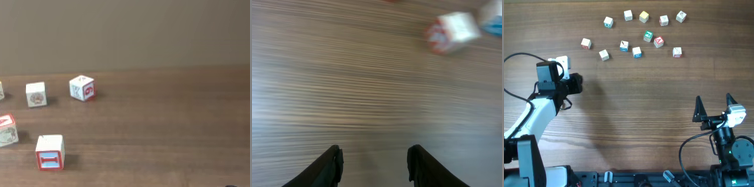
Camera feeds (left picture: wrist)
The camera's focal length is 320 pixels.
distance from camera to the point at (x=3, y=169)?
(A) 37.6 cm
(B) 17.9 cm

(A) 37.6 cm

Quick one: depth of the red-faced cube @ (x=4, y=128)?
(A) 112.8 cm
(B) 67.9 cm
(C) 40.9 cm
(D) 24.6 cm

(C) 40.9 cm

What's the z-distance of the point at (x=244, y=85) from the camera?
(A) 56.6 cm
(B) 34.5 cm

(A) 56.6 cm

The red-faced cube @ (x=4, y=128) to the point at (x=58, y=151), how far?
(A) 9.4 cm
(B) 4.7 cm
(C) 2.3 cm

(A) 9.4 cm

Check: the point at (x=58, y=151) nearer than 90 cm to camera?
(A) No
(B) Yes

(B) Yes

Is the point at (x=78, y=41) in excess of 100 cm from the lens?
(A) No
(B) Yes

(A) No

